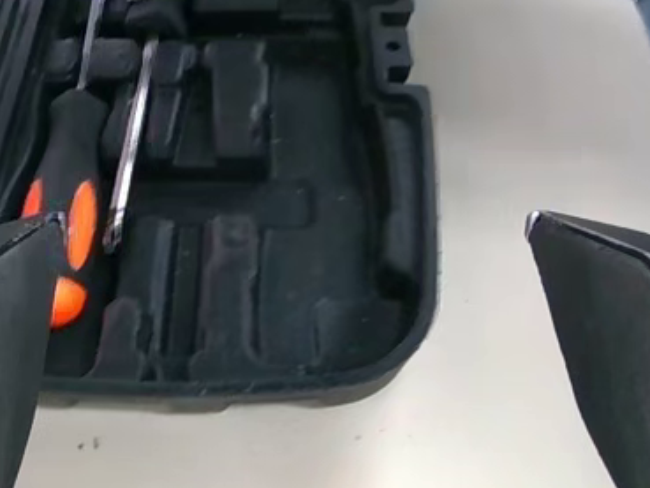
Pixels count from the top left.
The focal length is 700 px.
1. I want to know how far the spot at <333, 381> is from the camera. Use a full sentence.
The camera sees the spot at <333, 381> at a depth of 7.2 in.
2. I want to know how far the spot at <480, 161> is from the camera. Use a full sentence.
The camera sees the spot at <480, 161> at a depth of 10.0 in.
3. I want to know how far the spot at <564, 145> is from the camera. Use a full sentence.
The camera sees the spot at <564, 145> at a depth of 10.2 in.
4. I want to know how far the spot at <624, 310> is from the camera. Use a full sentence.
The camera sees the spot at <624, 310> at a depth of 3.4 in.
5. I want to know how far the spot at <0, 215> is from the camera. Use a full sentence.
The camera sees the spot at <0, 215> at a depth of 8.1 in.
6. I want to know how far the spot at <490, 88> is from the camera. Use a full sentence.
The camera sees the spot at <490, 88> at a depth of 10.7 in.
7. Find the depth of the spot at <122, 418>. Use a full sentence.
The camera is separated from the spot at <122, 418> by 7.8 in.
